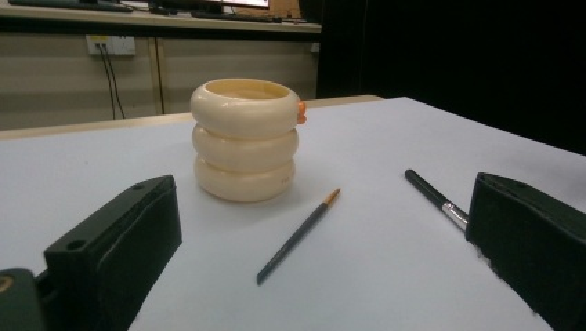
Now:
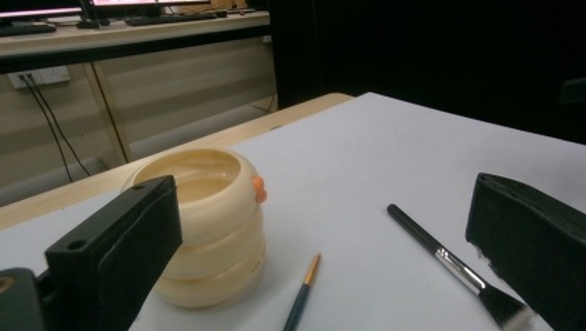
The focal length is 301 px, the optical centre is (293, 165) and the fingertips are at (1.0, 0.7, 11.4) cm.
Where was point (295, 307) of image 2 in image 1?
[313, 215]
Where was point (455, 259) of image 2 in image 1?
[459, 212]
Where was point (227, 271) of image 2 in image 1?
[259, 175]
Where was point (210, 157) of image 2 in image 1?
[263, 90]
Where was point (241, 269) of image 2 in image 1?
[272, 178]
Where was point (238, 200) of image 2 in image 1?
[281, 112]
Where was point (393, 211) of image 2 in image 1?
[410, 175]
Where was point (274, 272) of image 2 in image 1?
[297, 194]
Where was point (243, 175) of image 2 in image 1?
[290, 98]
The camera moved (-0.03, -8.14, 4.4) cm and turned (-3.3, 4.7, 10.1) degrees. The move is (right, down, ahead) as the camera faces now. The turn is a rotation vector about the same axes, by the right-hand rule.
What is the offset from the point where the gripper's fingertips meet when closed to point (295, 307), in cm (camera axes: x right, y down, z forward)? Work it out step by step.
Match in image 1: (313, 215)
Lens distortion: small
With the camera's turn undone = (313, 215) rotated by (3.3, -4.7, -10.1) degrees = (295, 195)
Shift in y = 195 - 307 = -112 px
Pixels from centre = 195 - 165 = 30 px
Depth = (focal length · move down - pixels from centre · move ahead) / shift = (301 · (-8.14) - 30 · 4.4) / (-112) = (-2450.14 - 132) / (-112) = -2582.14 / (-112) = 23.1 cm
Right of the camera = (x - centre x) · depth / focal length = (295 - 293) · 23.1 / 301 = 0.2 cm
Down from the camera = (y - centre y) · depth / focal length = (307 - 165) · 23.1 / 301 = 10.9 cm
From the fingertips = (right, down, depth) - fingertips = (0.2, 10.9, 23.1) - (1.0, 0.7, 11.4) = (-0.8, 10.2, 11.7) cm
Between the fingers? no
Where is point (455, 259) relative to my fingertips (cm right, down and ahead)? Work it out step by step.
Match in image 1: (459, 212)
Lens distortion: small
With the camera's turn undone = (459, 212) rotated by (3.3, -4.7, -10.1) degrees = (431, 167)
Shift in y = 167 - 259 = -92 px
Pixels from centre = 167 - 165 = 2 px
Depth = (focal length · move down - pixels from centre · move ahead) / shift = (301 · (-8.14) - 2 · 4.4) / (-92) = (-2450.14 - 8.8) / (-92) = -2458.94 / (-92) = 26.7 cm
Right of the camera ≈ 14.5 cm
Down from the camera ≈ 8.5 cm
From the fingertips = (right, down, depth) - fingertips = (14.5, 8.5, 26.7) - (1.0, 0.7, 11.4) = (13.5, 7.8, 15.3) cm
Between the fingers? no
